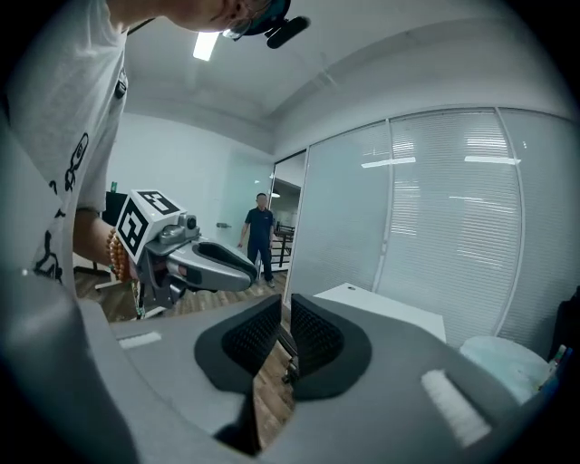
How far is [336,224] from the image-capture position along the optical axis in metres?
1.550

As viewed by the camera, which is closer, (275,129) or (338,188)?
(338,188)

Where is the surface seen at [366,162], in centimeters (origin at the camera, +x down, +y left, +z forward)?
(-74.7, -84.4, 130.0)

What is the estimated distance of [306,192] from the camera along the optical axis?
1956 mm

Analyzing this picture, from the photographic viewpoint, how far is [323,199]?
1718mm

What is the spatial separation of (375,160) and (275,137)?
2308 millimetres

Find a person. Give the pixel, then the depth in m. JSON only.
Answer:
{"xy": [260, 231], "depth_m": 2.477}

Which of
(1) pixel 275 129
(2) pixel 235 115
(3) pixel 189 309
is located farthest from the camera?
(1) pixel 275 129

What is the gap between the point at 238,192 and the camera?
2.497 metres

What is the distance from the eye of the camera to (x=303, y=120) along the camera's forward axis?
6.793 ft

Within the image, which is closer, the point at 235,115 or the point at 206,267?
the point at 206,267

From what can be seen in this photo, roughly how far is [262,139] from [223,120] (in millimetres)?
878

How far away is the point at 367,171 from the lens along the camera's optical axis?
1296 millimetres

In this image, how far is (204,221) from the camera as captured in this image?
2.222 m

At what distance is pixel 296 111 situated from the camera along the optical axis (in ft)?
7.216

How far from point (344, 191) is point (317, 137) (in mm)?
1046

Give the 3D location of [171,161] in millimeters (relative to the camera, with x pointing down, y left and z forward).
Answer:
(-1164, 1988, 1743)

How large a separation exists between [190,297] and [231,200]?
181.1cm

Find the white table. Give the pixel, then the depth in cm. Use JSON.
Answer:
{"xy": [390, 308], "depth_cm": 79.0}
